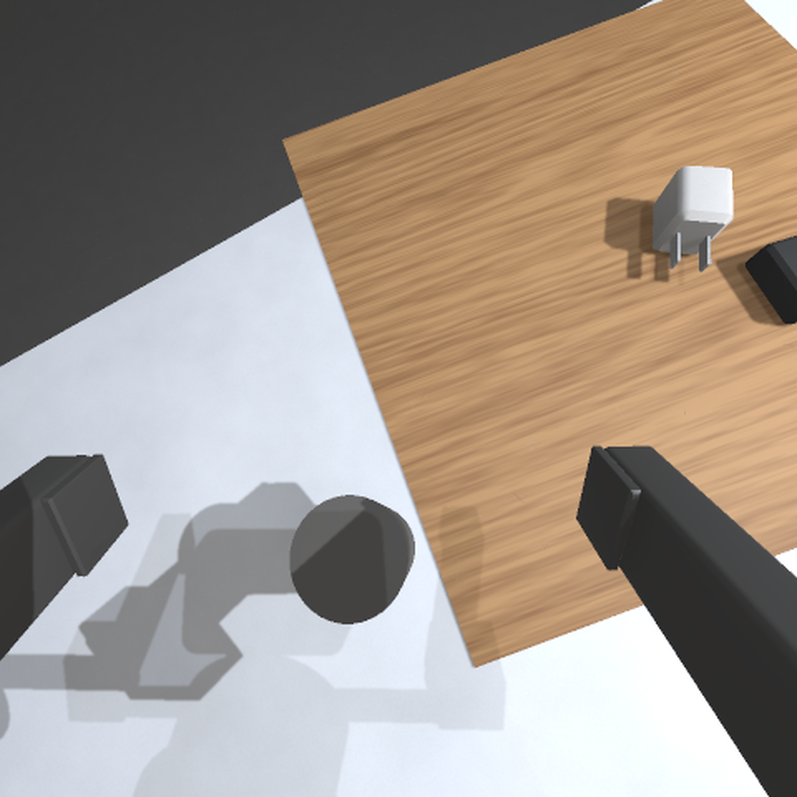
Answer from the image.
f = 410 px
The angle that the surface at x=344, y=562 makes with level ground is 0 deg.
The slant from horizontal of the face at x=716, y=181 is 0 deg.
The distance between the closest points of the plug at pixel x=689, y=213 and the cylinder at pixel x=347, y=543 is 172 mm.
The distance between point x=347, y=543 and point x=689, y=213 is 205 mm.
